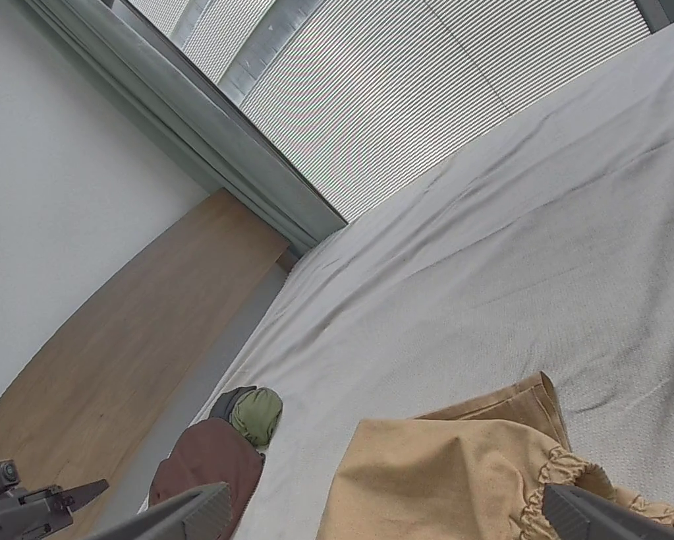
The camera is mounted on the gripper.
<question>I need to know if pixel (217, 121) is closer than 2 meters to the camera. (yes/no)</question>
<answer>yes</answer>
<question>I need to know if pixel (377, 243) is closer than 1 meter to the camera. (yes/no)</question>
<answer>yes</answer>
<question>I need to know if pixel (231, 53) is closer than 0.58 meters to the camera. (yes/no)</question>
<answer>no</answer>
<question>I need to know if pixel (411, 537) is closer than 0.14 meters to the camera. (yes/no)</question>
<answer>no</answer>
